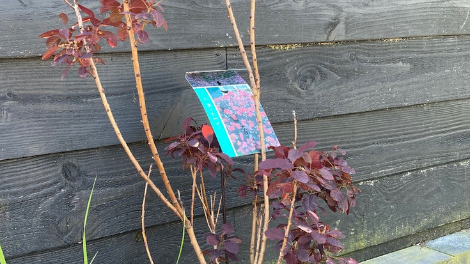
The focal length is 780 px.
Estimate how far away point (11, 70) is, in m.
1.287
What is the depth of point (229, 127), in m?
1.163
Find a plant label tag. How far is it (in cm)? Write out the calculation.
Pixel: (231, 111)
Opposite edges: (203, 71), (259, 151)
Span in pixels = √((259 - 203)² + (151 - 71)²) = 98 px
Physical span ≈ 14.8 cm
Distance from the camera = focal length · physical span / span in pixels = 780 · 14.8 / 98 = 117.8 cm
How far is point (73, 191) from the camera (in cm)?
136.3
